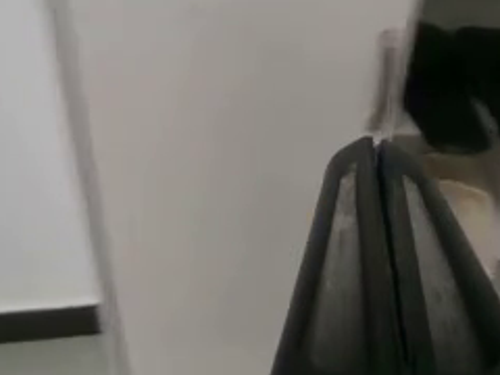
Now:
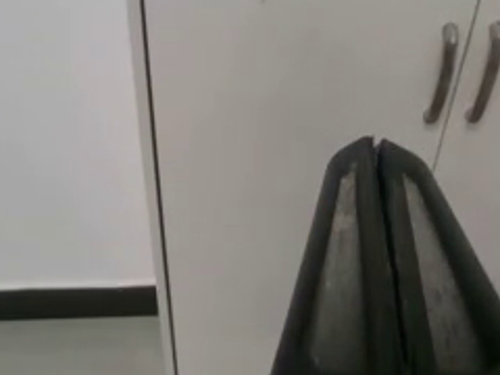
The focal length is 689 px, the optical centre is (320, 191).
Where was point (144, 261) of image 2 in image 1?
[83, 279]
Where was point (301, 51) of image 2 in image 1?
[237, 61]
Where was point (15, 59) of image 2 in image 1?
out of view
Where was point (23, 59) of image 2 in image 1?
out of view
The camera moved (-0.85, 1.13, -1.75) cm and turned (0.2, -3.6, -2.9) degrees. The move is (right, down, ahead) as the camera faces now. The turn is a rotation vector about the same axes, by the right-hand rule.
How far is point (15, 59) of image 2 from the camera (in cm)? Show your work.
In image 1: out of view, so can't triangulate
Depth ≈ 79.6 cm
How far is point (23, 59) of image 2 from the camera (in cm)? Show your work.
In image 1: out of view, so can't triangulate
Depth ≈ 79.7 cm
